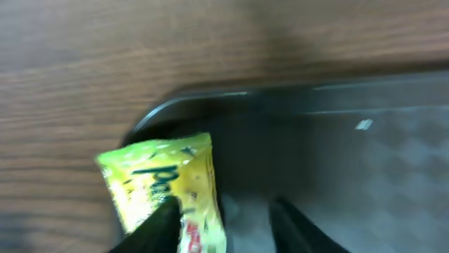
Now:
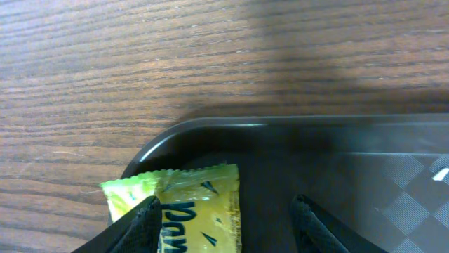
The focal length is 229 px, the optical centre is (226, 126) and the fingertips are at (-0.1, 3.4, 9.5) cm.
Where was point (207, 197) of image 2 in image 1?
[186, 160]
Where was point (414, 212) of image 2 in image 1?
[349, 155]
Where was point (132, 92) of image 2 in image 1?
[123, 77]
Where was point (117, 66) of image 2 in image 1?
[108, 55]
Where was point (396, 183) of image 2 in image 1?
[334, 133]
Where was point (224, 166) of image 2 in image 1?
[199, 134]
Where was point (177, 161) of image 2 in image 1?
[162, 131]
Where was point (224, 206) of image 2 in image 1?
[202, 166]
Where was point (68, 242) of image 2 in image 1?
[77, 205]
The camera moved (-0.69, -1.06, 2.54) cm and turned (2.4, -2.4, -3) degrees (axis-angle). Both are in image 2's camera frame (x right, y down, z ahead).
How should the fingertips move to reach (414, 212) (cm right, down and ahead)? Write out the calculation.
Same point in image 1: (349, 155)
Lens distortion: small
Corrected for the turn = (349, 155) rotated by (-2.4, 2.4, 3) degrees = (361, 172)
Shift in x = 361 - 414 = -53 px
Pixels from centre = 361 - 226 = 135 px
Depth = (focal length * move right - pixels from centre * move ahead) / shift = (229 * (-0.69) - 135 * 2.54) / (-53) = (-158.01 - 342.9) / (-53) = -500.91 / (-53) = 9.5 cm
Right of the camera ~ 7.9 cm
Down from the camera ~ 3.6 cm
Offset = (right, down, depth) - fingertips = (7.9, 3.6, 9.5) - (-0.1, 3.4, 9.5) = (8.0, 0.2, 0.0) cm
Between the fingers? no
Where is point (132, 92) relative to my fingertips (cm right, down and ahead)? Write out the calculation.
Same point in image 1: (123, 77)
Lens distortion: small
Corrected for the turn = (123, 77) rotated by (-2.4, 2.4, 3) degrees = (137, 83)
Shift in y = 83 - 92 = -9 px, too small to triangulate
Depth by eye ~ 12.9 cm
Right of the camera = (x - centre x) * depth / focal length = (132 - 226) * 12.9 / 229 = -5.3 cm
Down from the camera = (y - centre y) * depth / focal length = (92 - 126) * 12.9 / 229 = -1.9 cm
Offset = (right, down, depth) - fingertips = (-5.3, -1.9, 12.9) - (-0.1, 3.4, 9.5) = (-5.2, -5.3, 3.4) cm
Between the fingers? no
